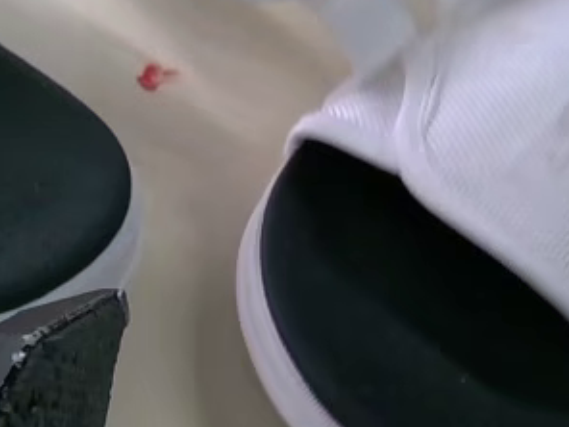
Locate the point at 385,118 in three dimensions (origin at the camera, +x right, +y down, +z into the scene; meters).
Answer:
(0.021, -0.020, 0.159)

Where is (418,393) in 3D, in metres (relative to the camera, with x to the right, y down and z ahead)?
(0.025, 0.033, 0.139)

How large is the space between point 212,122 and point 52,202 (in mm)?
66

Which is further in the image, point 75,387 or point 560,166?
point 560,166

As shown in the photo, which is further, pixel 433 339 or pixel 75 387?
pixel 433 339

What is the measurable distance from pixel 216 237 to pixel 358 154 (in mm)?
39

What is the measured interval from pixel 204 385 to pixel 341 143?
0.057 metres

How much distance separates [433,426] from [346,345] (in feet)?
0.072

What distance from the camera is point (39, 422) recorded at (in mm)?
72

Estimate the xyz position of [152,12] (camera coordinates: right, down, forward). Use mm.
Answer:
(-38, -59, 229)

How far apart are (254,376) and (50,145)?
61 millimetres

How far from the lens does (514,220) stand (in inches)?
5.54

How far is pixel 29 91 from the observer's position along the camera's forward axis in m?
0.162

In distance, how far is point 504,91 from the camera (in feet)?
0.531

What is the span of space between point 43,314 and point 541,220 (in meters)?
0.094

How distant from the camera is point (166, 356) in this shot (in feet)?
0.496

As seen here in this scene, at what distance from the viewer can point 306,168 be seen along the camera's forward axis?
16.9 cm

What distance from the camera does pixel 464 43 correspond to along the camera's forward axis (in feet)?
0.587

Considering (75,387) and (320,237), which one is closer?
(75,387)

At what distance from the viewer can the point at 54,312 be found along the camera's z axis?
86 millimetres

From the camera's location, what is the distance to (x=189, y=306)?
0.160m
